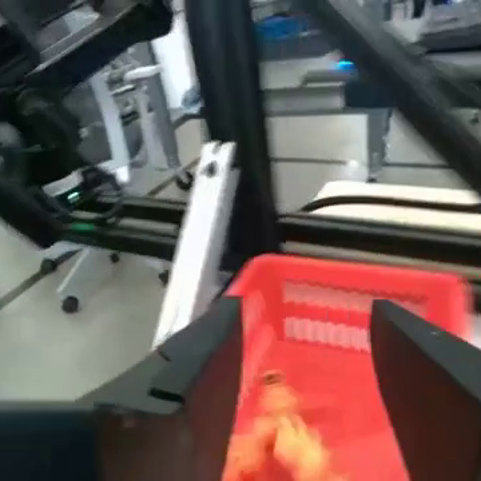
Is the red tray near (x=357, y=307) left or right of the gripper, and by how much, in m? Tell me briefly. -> That's 0.037 metres to the right.
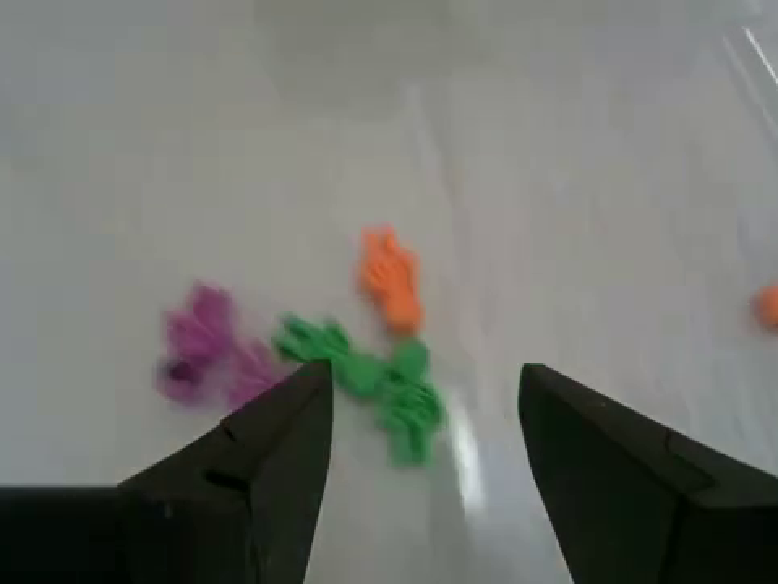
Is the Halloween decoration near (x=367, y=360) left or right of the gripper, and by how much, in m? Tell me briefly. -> That's 0.014 metres to the left.
